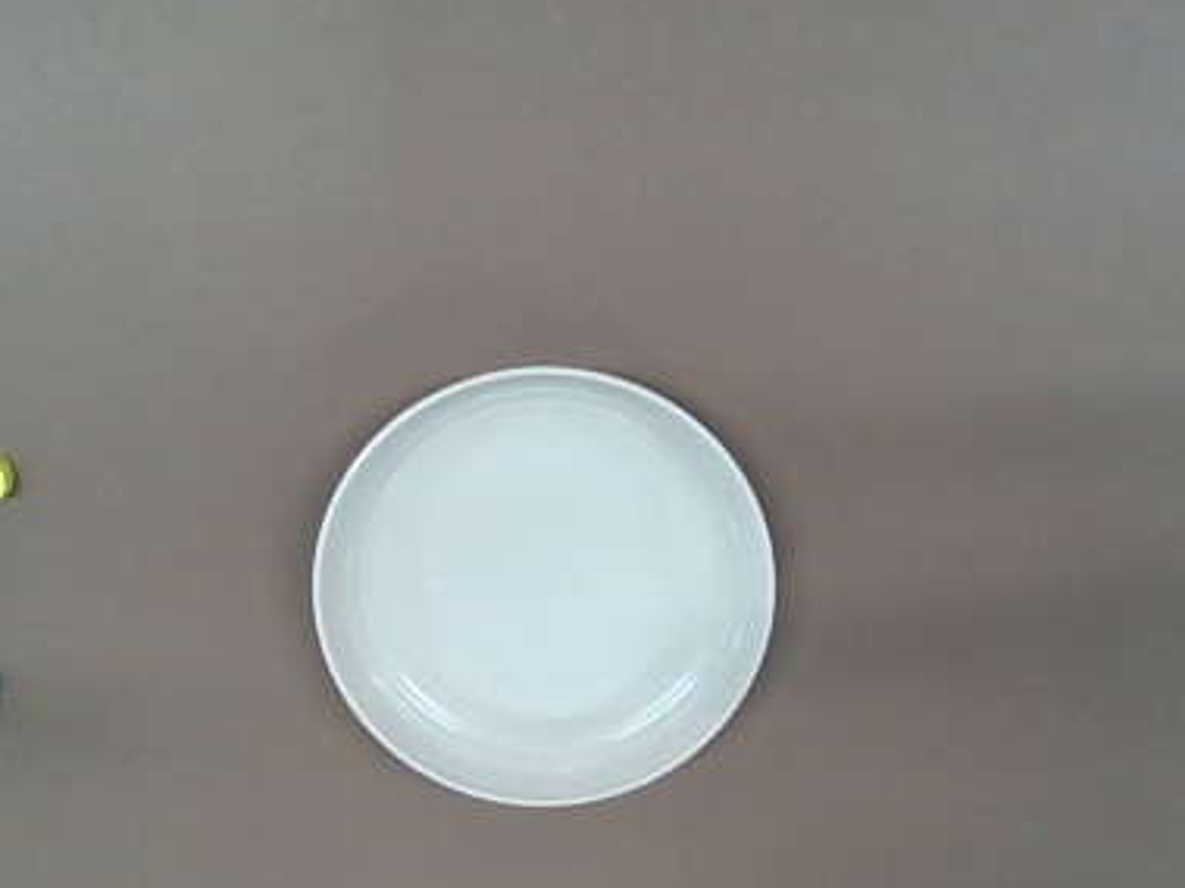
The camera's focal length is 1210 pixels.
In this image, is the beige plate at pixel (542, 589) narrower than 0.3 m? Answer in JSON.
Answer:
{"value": true}
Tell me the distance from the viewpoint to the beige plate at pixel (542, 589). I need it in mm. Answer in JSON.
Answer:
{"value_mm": 539}
